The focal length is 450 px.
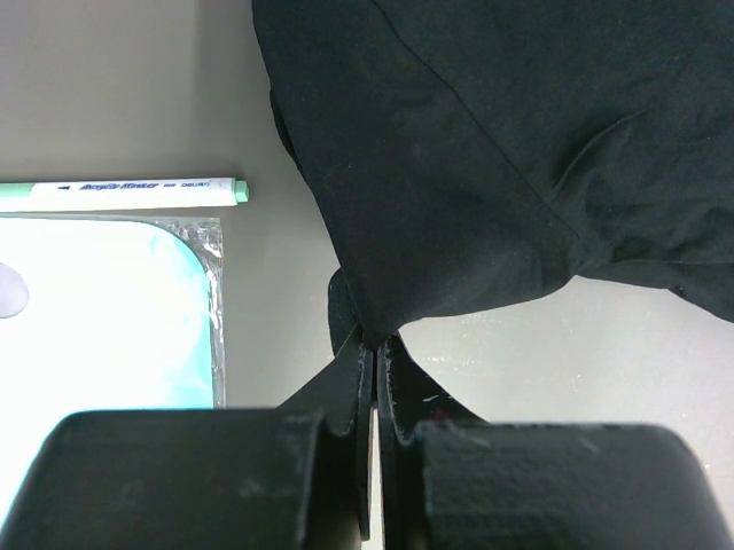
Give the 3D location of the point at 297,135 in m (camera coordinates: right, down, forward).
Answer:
(-0.036, -0.066, 0.212)

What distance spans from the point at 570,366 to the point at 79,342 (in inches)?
11.60

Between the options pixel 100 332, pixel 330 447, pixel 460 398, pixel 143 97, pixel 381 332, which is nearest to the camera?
pixel 330 447

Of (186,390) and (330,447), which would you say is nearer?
(330,447)

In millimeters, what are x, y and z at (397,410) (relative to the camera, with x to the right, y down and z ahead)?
(4, 23, 78)

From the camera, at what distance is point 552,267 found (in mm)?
262

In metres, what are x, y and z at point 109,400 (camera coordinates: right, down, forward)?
(-0.144, 0.068, 0.243)

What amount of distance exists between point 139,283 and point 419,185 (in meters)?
0.153

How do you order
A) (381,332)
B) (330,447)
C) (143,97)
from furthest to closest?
1. (143,97)
2. (381,332)
3. (330,447)

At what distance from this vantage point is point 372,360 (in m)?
0.109

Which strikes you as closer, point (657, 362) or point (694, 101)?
point (694, 101)

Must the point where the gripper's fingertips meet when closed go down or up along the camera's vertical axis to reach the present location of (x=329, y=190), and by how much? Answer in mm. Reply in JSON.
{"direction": "up", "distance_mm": 60}

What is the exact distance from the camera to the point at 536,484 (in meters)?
0.031

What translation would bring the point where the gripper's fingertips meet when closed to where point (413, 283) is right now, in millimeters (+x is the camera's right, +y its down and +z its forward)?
(19, -15, 74)

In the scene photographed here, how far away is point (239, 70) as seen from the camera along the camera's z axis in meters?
0.205

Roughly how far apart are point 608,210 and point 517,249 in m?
0.061

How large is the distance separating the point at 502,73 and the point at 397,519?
0.732 feet

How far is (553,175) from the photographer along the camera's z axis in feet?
0.819

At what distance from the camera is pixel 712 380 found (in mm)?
332

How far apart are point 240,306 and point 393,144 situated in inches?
4.65

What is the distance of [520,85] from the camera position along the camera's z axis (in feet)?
0.756

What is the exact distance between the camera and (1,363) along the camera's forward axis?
22.7 centimetres

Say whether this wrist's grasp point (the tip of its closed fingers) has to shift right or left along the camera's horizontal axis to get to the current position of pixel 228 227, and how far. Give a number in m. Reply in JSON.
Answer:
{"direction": "left", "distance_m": 0.074}

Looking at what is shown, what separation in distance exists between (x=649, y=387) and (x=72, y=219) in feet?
1.235

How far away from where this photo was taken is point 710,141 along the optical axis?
25.2 cm

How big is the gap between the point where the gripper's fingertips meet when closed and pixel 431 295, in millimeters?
87

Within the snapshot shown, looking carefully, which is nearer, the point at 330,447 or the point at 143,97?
the point at 330,447
